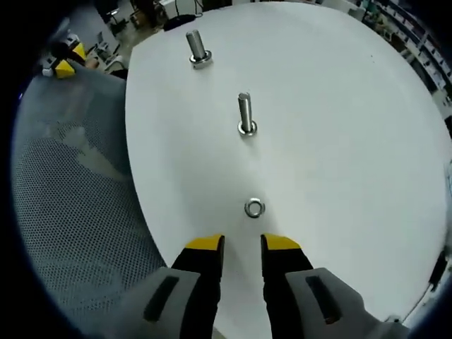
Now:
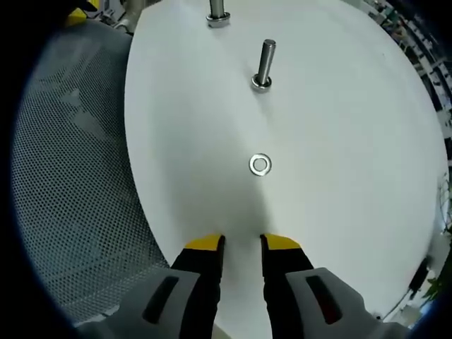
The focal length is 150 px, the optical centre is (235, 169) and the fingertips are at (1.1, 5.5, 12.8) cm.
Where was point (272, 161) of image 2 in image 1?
[265, 202]
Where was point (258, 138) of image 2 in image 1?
[250, 181]
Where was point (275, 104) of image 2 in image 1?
[263, 145]
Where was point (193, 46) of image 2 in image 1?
[181, 93]
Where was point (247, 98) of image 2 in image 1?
[235, 145]
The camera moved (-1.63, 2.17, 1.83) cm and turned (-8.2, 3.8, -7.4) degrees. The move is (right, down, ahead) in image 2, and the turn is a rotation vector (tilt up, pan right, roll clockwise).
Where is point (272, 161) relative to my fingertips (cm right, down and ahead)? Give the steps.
Same point in image 1: (265, 202)
Lens distortion: small
Corrected for the turn = (265, 202) rotated by (8.2, -3.8, 7.4) degrees = (251, 183)
Parallax in y = 183 − 161 = 22 px
Pixels from centre = 183 − 169 = 14 px
Depth = (focal length × move down − pixels from centre × move ahead) ÷ parallax = (150 × 2.17 − 14 × 1.83) ÷ 22 = (325.5 − 25.62) ÷ 22 = 299.88 ÷ 22 = 13.6 cm
Right of the camera = (x − centre x) × depth ÷ focal length = (272 − 235) × 13.6 ÷ 150 = 3.4 cm
Down from the camera = (y − centre y) × depth ÷ focal length = (161 − 169) × 13.6 ÷ 150 = -0.7 cm
From the fingertips = (right, down, depth) − fingertips = (3.4, -0.7, 13.6) − (1.1, 5.5, 12.8) = (2.3, -6.2, 0.8) cm
Is that point where the fingertips would close? no
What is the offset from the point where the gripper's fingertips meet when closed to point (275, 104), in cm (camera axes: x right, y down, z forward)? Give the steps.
Same point in image 1: (263, 145)
Lens distortion: too large to triangulate
Estimated depth ≈ 13.7 cm
Right of the camera ≈ 4.1 cm
Down from the camera ≈ -6.6 cm
From the fingertips = (right, down, depth) − fingertips = (4.1, -6.6, 13.7) − (1.1, 5.5, 12.8) = (3.0, -12.1, 0.9) cm
Is that point where the fingertips would close? no
